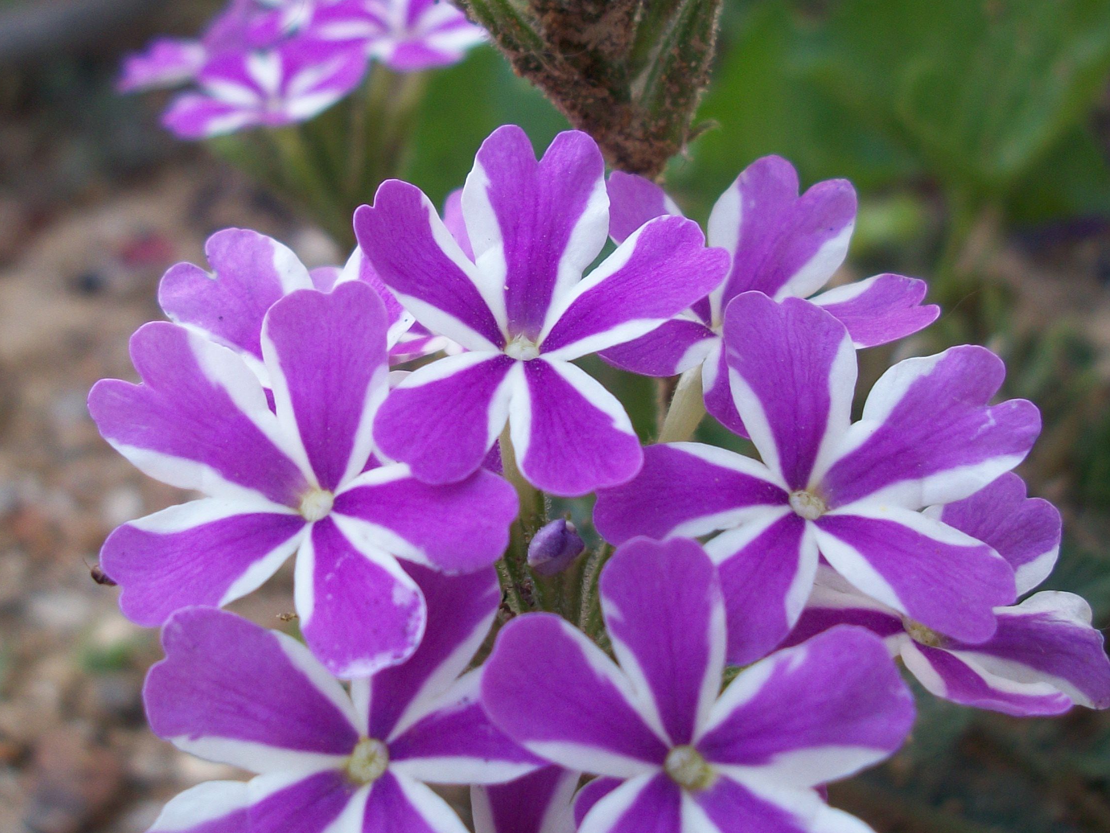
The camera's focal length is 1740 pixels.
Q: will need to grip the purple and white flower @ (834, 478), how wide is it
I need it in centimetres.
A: Best guess: 2.4 cm.
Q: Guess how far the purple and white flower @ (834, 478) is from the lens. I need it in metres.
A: Looks like 0.098 m.
